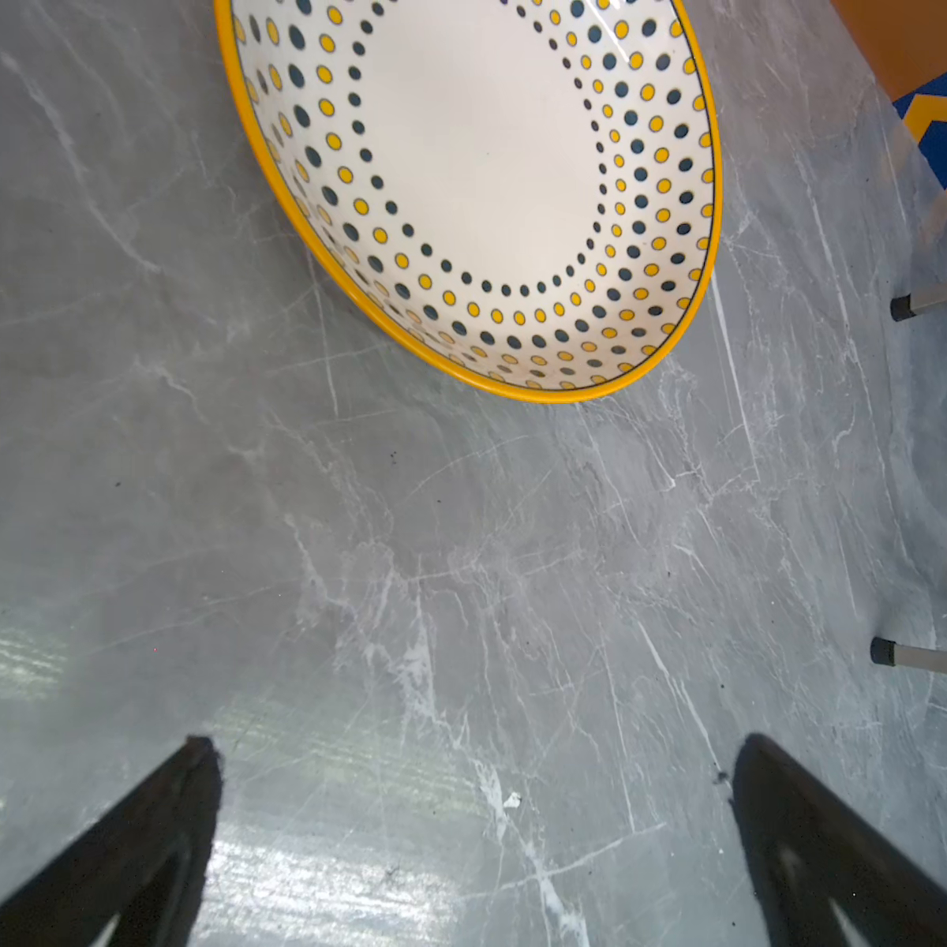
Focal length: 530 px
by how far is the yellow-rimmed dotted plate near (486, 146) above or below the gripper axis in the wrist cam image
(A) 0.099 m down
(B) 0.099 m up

B

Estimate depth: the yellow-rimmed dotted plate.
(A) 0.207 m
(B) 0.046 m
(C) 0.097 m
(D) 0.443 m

A

